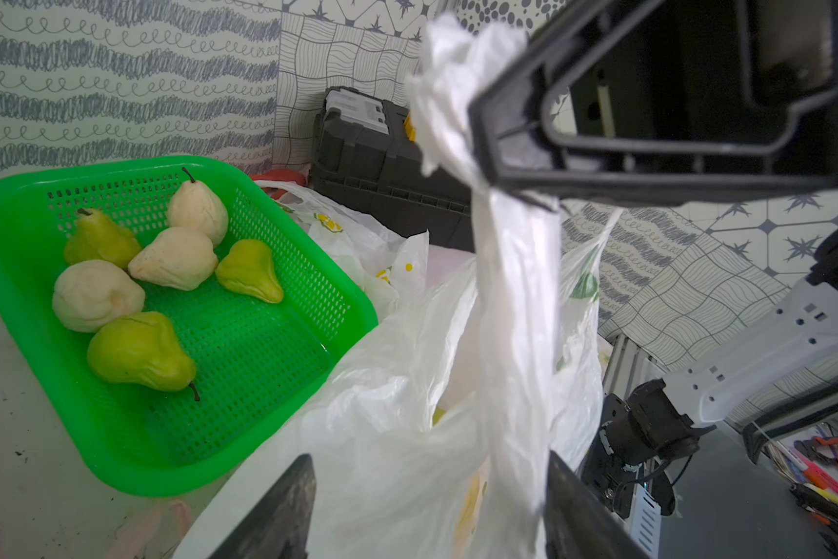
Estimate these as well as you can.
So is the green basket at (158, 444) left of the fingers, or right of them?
My answer: left.

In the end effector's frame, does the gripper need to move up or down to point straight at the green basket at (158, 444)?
The gripper should go down.

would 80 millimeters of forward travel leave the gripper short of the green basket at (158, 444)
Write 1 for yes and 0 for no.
1

